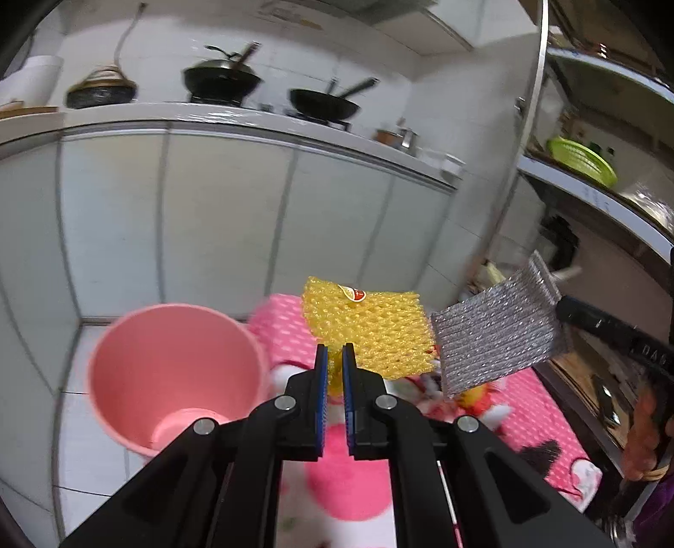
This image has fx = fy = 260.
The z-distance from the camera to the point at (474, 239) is 103.6 centimetres.
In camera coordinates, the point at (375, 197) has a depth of 94.7 centimetres.
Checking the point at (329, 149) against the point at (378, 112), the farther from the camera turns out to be the point at (378, 112).
